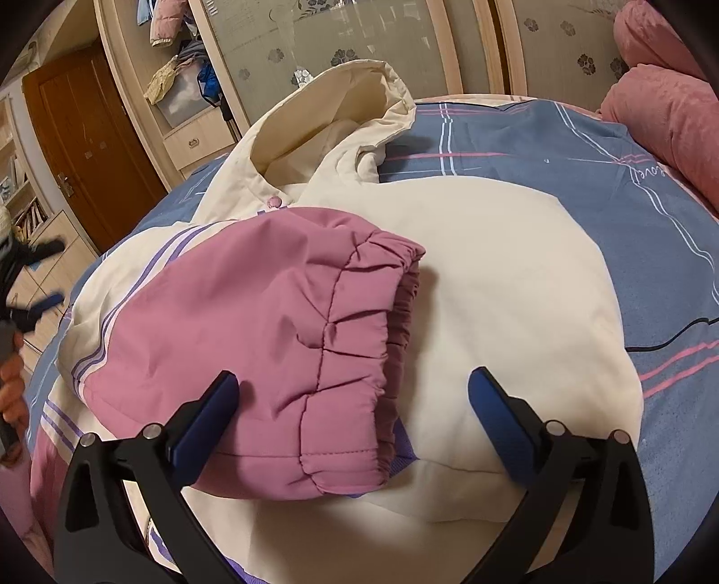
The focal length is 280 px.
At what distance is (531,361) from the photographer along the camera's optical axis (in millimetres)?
102

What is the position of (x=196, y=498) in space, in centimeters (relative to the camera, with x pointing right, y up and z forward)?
(-8.8, -11.3, 10.2)

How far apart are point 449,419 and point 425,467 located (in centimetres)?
2.2

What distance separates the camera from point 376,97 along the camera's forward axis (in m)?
0.336

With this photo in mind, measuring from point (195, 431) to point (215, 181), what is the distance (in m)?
0.289

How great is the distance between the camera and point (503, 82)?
0.595 meters

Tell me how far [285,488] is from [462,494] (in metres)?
0.065

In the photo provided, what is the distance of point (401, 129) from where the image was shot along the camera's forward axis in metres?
0.319

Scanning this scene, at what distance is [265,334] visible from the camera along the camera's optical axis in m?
0.105

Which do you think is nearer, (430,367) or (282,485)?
(282,485)

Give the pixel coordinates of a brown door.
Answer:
(85,126)

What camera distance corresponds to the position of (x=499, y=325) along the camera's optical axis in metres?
0.116

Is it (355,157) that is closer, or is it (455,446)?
(455,446)

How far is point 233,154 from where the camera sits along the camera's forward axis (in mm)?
261

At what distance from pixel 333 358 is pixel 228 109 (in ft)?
3.714

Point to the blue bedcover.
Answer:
[629, 202]

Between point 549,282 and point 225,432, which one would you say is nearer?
point 225,432

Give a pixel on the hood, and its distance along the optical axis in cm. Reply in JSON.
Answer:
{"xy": [341, 117], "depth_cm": 34.4}

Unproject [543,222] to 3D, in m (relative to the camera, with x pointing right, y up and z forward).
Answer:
(0.114, 0.044, 0.136)

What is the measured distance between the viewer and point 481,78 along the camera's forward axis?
611 mm
